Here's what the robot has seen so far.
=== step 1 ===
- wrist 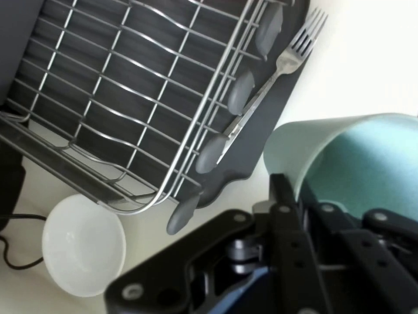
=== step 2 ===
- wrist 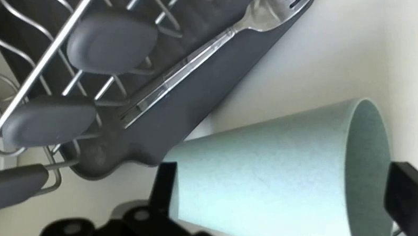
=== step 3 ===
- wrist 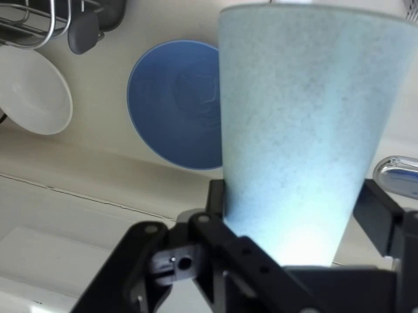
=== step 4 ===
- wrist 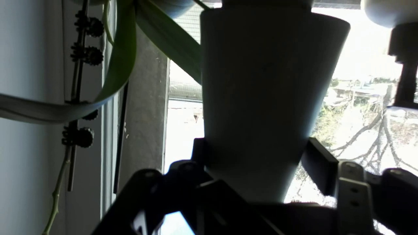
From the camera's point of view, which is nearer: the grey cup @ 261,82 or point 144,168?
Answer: the grey cup @ 261,82
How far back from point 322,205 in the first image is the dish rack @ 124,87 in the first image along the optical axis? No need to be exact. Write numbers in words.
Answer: twenty-five centimetres
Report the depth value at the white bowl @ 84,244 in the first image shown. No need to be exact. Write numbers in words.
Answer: forty-seven centimetres
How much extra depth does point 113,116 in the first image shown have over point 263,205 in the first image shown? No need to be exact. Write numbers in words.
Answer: twenty-nine centimetres
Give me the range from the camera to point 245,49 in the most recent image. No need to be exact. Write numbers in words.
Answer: ten centimetres
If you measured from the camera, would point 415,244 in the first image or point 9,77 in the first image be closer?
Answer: point 415,244 in the first image
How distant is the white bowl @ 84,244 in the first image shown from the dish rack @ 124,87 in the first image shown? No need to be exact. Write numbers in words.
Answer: twenty-four centimetres
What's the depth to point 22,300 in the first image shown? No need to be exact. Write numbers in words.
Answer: forty-five centimetres
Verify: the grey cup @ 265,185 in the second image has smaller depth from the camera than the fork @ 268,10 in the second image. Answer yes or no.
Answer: yes
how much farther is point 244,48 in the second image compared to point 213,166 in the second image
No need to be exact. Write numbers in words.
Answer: five centimetres
